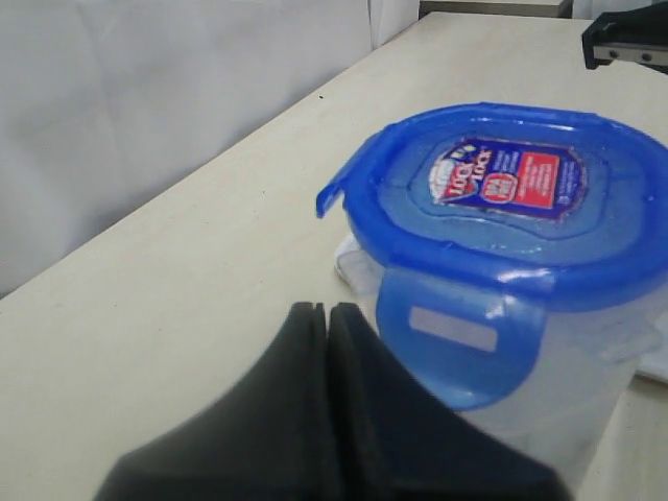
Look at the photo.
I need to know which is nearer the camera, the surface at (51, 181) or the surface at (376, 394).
The surface at (376, 394)

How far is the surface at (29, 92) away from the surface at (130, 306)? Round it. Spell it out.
Seventeen centimetres

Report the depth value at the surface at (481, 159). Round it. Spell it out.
Fourteen centimetres

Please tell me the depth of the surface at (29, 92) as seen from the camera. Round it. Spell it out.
Thirty-eight centimetres

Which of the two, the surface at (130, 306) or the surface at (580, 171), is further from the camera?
The surface at (130, 306)

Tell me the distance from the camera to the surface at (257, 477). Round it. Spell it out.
Five centimetres

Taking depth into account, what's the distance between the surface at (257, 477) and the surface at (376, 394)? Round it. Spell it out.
Three centimetres

